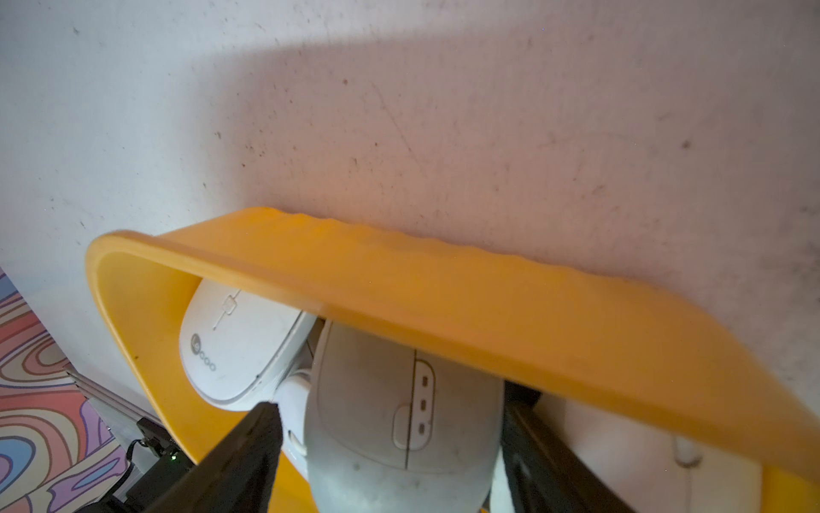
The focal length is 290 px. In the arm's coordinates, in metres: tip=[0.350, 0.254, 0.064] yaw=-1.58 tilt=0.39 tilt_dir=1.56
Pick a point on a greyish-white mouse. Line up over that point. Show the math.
Greyish-white mouse: at (399, 427)
Where the gripper would land: (403, 420)
Offset right in the picture ≈ 0.002 m
Offset up in the picture ≈ 0.008 m (measured in the arm's xy plane; from this camera angle, the point appears below the landing spot)
Picture right, in the arm's axes = (cos(yaw), sin(yaw)) = (cos(-1.58), sin(-1.58)) = (-0.009, -1.000)
Picture up, in the arm's axes = (-sin(yaw), cos(yaw)) = (1.000, -0.009)
Move = offset right × picture right + offset up × picture up = 0.002 × (-0.009, -1.000) + 0.008 × (1.000, -0.009) = (0.008, -0.002) m
New position = tip + move = (0.350, 0.254) + (0.008, -0.002) = (0.358, 0.252) m
Length of the move = √(0.008² + (-0.002)²) = 0.008 m
Lined up before the move (within 0.02 m)? 0.008 < 0.02, so yes
